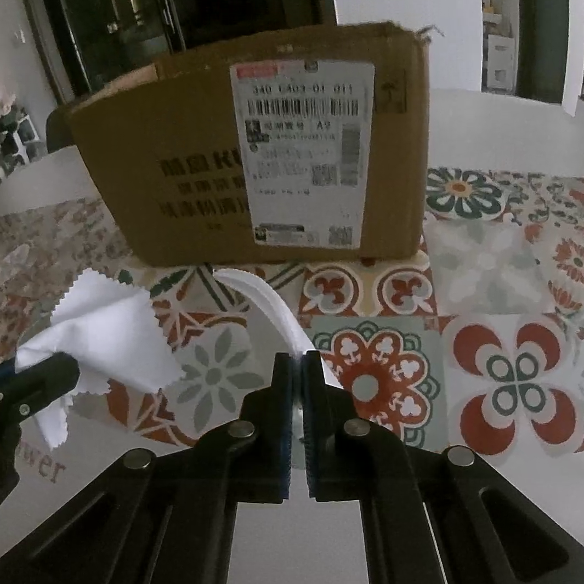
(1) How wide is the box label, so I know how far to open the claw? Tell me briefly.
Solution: It measures about 2.9 in.
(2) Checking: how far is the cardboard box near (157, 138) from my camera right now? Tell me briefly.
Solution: Approximately 7.2 in.
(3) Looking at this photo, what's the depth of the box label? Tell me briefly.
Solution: It's roughly 6.6 in from the lens.
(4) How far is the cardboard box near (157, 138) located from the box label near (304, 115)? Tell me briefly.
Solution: Around 3.6 in.
